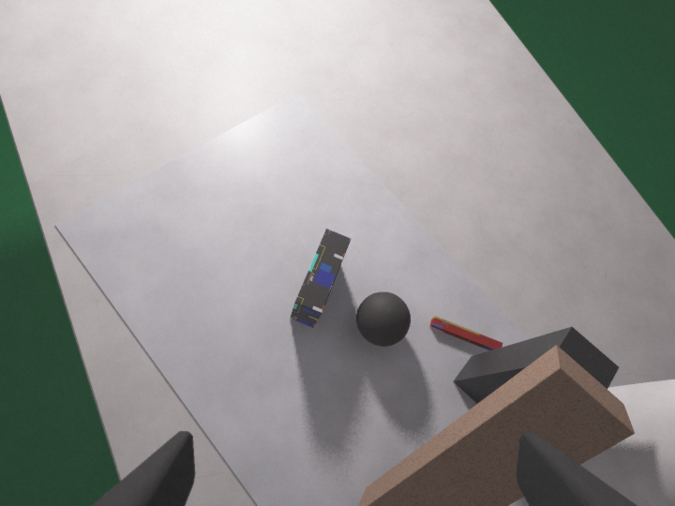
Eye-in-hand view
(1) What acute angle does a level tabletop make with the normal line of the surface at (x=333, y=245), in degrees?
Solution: 90°
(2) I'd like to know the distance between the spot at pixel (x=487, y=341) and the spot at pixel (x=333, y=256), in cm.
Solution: 20.9 centimeters
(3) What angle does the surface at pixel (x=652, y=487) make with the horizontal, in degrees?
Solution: 89°
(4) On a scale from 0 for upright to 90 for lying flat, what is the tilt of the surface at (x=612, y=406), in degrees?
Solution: 50°
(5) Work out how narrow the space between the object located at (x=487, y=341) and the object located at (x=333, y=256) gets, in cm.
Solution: 12.4 centimeters
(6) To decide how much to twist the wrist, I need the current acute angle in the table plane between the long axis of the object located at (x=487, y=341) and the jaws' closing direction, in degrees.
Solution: 19°
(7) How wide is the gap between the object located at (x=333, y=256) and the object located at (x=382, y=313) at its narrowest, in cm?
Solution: 3.6 centimeters
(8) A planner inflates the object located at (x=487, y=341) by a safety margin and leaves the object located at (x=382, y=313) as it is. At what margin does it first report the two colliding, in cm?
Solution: 3.7 centimeters
